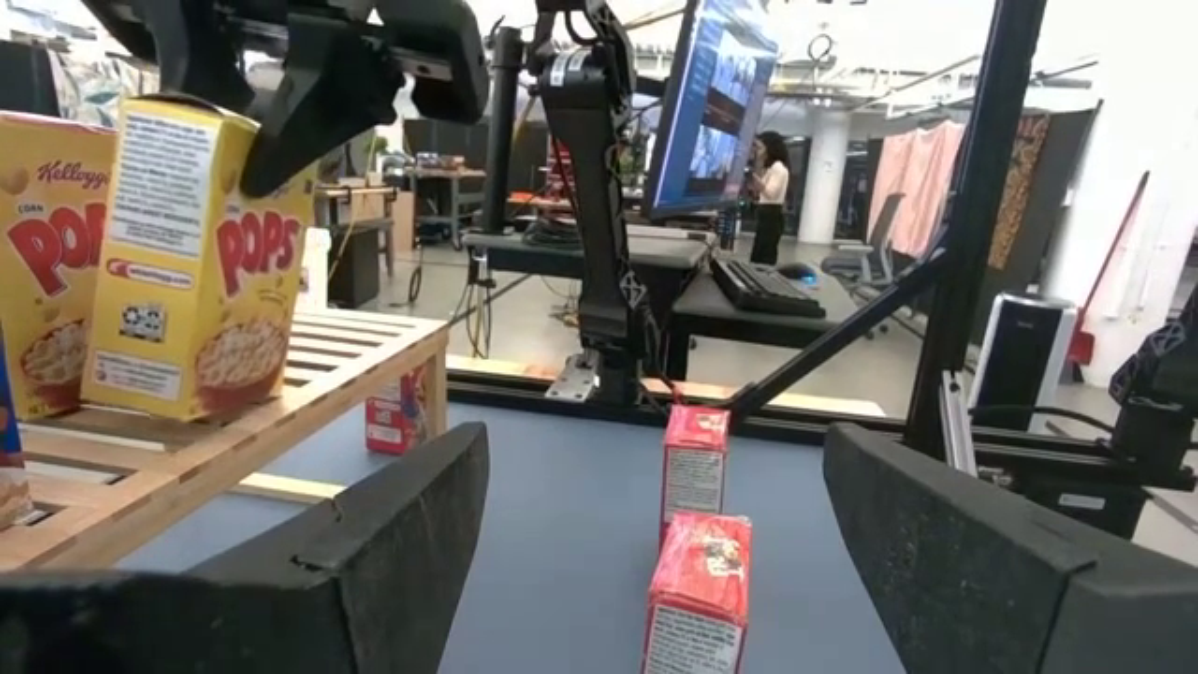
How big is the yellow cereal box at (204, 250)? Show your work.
Real size: about 12.1 cm
Endpoints: (180, 419), (224, 113)
Apparent size = sqrt((224 - 180)^2 + (419 - 113)^2) = 309 px
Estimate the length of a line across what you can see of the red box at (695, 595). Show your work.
Real size: about 4.2 cm
Endpoints: (650, 590), (748, 601)
Apparent size = sqrt((748 - 650)^2 + (601 - 590)^2) = 99 px
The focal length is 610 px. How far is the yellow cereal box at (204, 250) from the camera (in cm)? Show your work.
Distance = focal length * real size / apparent size = 610 * 12.1 / 309 = 23.9 cm
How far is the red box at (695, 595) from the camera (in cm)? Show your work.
Distance = focal length * real size / apparent size = 610 * 4.2 / 99 = 25.9 cm
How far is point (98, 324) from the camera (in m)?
0.235
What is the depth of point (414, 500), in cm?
7.5
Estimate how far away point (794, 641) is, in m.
0.407
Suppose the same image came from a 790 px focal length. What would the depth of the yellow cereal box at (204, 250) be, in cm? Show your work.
Distance = focal length * real size / apparent size = 790 * 12.1 / 309 = 30.9 cm
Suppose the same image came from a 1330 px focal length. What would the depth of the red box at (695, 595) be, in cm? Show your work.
Distance = focal length * real size / apparent size = 1330 * 4.2 / 99 = 56.4 cm
